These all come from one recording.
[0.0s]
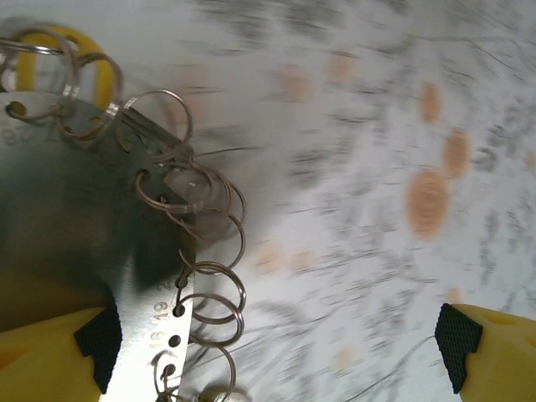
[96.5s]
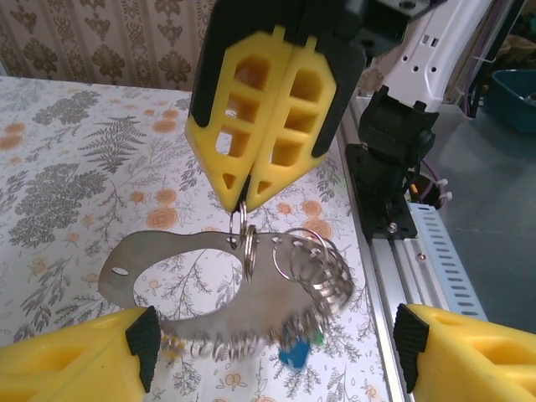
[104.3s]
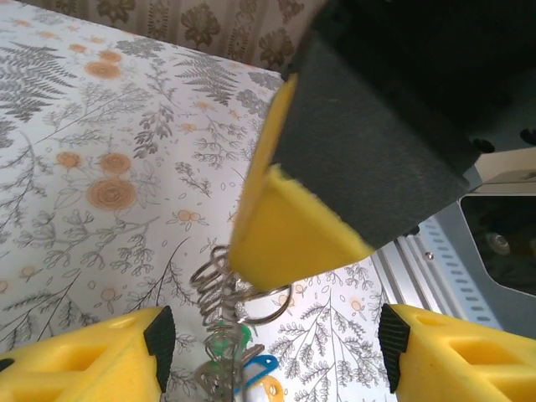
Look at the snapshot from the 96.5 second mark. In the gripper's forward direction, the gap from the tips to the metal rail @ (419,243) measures 11.5 inches.
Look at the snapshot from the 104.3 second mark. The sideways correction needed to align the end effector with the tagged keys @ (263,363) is 0.3 inches left.
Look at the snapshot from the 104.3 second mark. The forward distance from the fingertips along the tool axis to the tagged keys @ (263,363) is 3.4 inches.
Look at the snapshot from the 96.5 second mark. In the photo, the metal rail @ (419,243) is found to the right of the gripper.
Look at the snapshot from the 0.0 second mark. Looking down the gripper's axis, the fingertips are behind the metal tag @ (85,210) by 0.5 inches.
